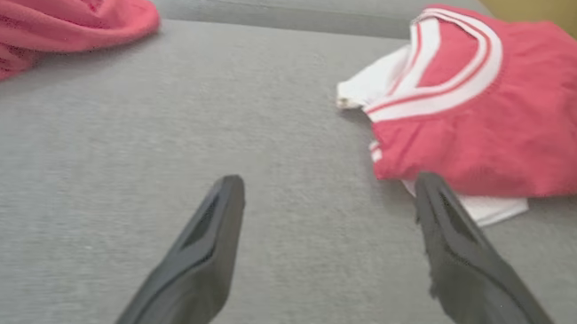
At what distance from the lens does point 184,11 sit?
581 mm

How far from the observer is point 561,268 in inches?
8.60

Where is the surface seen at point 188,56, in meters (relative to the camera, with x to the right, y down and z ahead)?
(-0.078, -0.084, 0.349)

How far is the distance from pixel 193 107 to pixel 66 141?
7.6 centimetres

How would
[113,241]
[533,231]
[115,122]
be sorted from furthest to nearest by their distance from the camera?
1. [115,122]
2. [533,231]
3. [113,241]

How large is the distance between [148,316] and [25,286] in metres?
0.149

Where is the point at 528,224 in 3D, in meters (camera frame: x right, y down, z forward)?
(0.139, 0.036, 0.239)

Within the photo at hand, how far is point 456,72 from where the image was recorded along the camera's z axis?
265mm

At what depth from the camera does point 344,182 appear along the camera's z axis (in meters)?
0.249

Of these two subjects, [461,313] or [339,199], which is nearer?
[461,313]

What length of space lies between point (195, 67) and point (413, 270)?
22.0 centimetres

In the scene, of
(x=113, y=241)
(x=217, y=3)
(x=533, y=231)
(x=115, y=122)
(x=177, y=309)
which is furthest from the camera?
(x=217, y=3)

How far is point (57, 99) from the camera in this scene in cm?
28.3

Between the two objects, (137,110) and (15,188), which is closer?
(15,188)

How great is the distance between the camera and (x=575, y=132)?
23.8cm

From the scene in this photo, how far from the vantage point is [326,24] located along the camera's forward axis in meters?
0.603

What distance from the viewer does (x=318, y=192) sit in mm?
240

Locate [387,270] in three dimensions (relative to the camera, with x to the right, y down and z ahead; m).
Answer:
(0.048, 0.052, 0.208)

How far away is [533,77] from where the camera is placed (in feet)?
0.820

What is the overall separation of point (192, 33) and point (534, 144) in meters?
0.294

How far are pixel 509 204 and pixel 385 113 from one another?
0.294 ft

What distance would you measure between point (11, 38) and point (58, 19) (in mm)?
31

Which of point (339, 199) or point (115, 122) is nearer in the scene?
point (339, 199)
